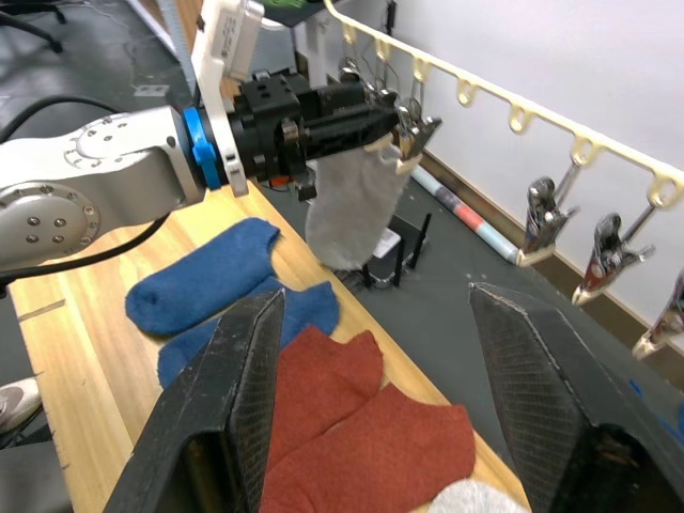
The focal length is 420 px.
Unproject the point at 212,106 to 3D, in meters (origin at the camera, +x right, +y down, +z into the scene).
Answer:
(-0.073, -0.082, 0.231)

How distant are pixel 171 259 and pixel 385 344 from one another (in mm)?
257

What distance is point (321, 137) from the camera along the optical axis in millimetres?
263

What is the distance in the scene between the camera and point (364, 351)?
1.285 feet

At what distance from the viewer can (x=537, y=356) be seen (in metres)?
0.070

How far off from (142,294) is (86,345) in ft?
0.231

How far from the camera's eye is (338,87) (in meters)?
0.276

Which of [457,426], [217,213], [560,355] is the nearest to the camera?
[560,355]

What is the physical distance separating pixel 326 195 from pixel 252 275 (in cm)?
13.4

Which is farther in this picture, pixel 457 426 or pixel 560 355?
pixel 457 426

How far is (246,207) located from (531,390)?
1.564ft

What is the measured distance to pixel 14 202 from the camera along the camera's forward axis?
19.8 centimetres

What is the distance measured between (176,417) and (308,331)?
347mm

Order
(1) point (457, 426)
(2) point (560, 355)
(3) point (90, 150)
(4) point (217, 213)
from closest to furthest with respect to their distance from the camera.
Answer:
(2) point (560, 355) → (3) point (90, 150) → (1) point (457, 426) → (4) point (217, 213)

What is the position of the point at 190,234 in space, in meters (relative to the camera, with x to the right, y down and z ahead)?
(-0.179, -0.022, 0.491)

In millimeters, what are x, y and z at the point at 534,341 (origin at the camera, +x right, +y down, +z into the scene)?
(33, 15, 71)

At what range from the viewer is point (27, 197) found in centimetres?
20.0

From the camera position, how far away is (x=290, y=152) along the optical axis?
25.2 centimetres

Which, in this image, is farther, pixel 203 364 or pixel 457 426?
pixel 457 426

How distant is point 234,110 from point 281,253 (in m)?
0.244

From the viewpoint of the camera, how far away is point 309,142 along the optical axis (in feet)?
0.853

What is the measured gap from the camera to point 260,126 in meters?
0.240
